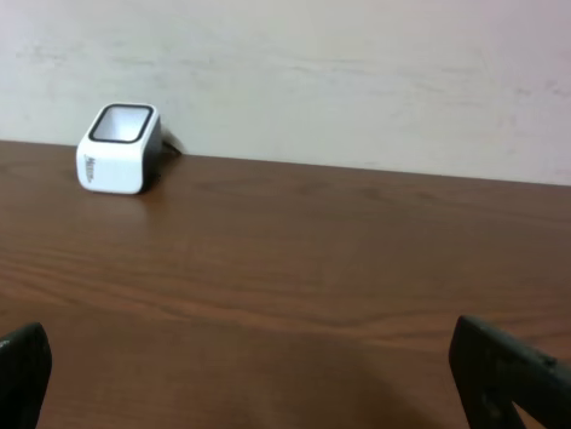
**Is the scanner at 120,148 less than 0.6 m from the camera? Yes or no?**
Yes.

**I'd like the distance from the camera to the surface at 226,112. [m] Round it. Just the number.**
0.56

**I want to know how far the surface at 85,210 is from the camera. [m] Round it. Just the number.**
0.44

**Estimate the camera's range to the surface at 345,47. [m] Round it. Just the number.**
0.51

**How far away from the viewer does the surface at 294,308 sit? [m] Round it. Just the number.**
0.33

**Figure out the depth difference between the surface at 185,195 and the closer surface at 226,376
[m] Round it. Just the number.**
0.22

